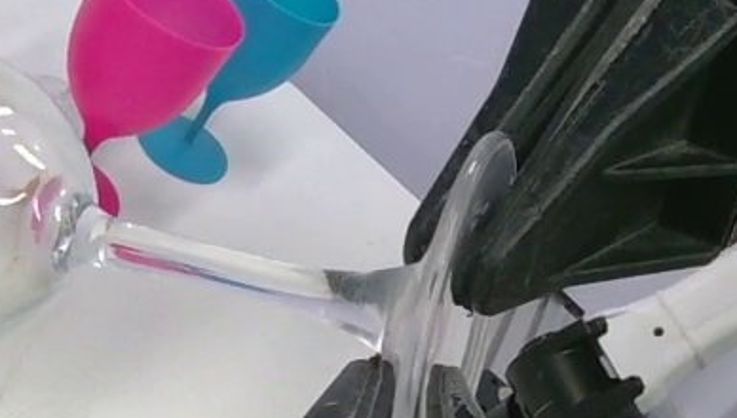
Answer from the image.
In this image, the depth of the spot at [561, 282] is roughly 6.5 inches.
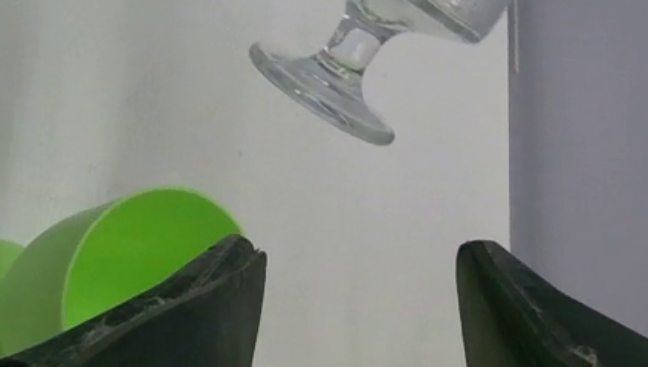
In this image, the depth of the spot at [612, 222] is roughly 28.0 inches.
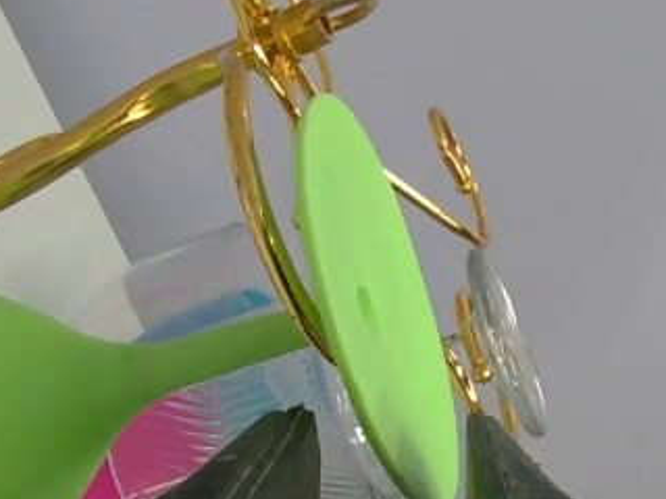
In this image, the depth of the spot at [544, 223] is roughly 29.9 inches.
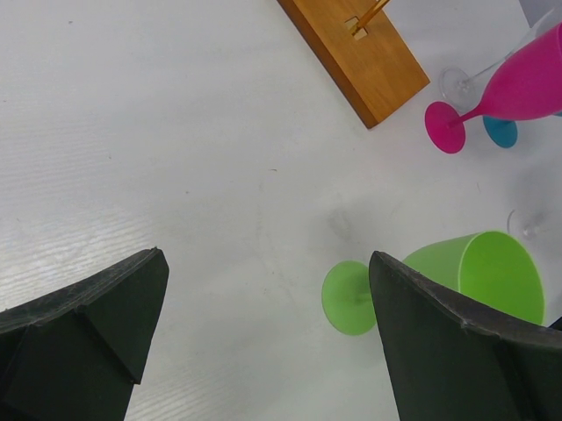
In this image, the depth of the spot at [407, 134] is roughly 19.0 inches.
